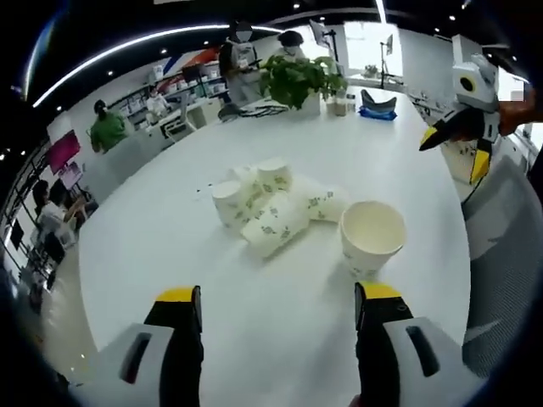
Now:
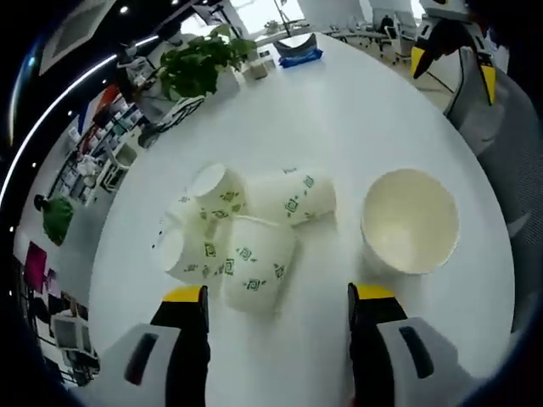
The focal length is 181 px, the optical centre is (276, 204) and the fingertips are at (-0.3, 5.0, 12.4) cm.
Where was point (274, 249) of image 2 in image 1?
[291, 218]
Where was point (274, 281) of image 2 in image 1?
[280, 236]
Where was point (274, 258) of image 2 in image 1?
[288, 223]
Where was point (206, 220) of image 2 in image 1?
[253, 189]
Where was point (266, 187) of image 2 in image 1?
[304, 185]
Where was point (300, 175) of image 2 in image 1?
[327, 188]
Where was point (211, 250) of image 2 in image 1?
[250, 205]
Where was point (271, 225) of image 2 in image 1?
[296, 205]
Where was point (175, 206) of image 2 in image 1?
[239, 169]
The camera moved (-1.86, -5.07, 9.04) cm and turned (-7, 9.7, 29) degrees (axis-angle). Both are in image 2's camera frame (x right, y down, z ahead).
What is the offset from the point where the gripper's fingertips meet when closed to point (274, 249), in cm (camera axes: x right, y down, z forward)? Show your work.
Same point in image 1: (291, 218)
Lens distortion: small
With the camera's turn undone = (291, 218) rotated by (7, -9.7, -29) degrees = (261, 195)
Disparity in y = 195 - 249 = -54 px
Pixels from centre = 195 - 204 = -9 px
Depth = (focal length * move down - pixels from centre * move ahead) / disparity = (181 * (-5.07) - (-9) * 9.04) / (-54) = (-917.67 - (-81.36)) / (-54) = -836.31 / (-54) = 15.5 cm
Right of the camera ≈ -0.1 cm
Down from the camera ≈ 4.0 cm
Offset = (right, down, depth) - fingertips = (-0.1, 4.0, 15.5) - (-0.3, 5.0, 12.4) = (0.2, -1.0, 3.1) cm
Is that point where the fingertips would close? no
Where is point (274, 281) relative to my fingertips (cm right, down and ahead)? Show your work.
Same point in image 1: (280, 236)
Lens distortion: small
With the camera's turn undone = (280, 236) rotated by (7, -9.7, -29) degrees = (260, 216)
Disparity in y = 216 - 281 = -65 px
Pixels from centre = 216 - 204 = 12 px
Depth = (focal length * move down - pixels from centre * move ahead) / disparity = (181 * (-5.07) - 12 * 9.04) / (-65) = (-917.67 - 108.48) / (-65) = -1026.15 / (-65) = 15.8 cm
Right of the camera ≈ -0.2 cm
Down from the camera ≈ 7.2 cm
Offset = (right, down, depth) - fingertips = (-0.2, 7.2, 15.8) - (-0.3, 5.0, 12.4) = (0.1, 2.2, 3.4) cm
Is that point where the fingertips would close? no
